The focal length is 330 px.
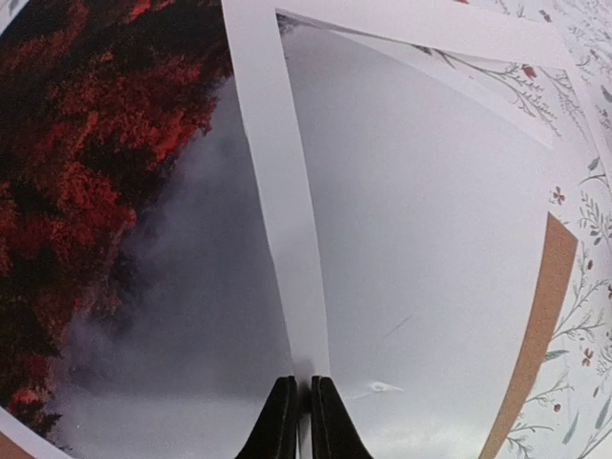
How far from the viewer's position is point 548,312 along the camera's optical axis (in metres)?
0.152

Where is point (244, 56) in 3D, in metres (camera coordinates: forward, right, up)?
(0.153, -0.031, 0.088)

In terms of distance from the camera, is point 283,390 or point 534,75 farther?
point 534,75

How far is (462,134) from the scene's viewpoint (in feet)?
0.532

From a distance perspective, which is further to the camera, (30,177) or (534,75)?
(534,75)

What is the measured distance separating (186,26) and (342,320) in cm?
17.6

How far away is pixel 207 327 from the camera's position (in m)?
0.128

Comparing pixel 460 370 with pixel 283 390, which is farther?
pixel 460 370

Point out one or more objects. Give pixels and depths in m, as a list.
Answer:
- brown backing board [544, 305]: 0.152 m

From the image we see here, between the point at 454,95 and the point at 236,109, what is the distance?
0.124 metres

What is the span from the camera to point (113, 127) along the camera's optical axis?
13.8 centimetres

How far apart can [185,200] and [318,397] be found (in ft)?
0.324

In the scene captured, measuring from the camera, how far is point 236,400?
125mm

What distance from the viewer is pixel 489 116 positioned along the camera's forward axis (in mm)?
168

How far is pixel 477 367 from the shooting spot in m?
0.140

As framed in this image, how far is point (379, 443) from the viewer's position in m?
0.128

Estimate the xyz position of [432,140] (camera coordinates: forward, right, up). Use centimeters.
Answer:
(15.8, 6.8, 4.5)

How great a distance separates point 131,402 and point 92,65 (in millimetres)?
176
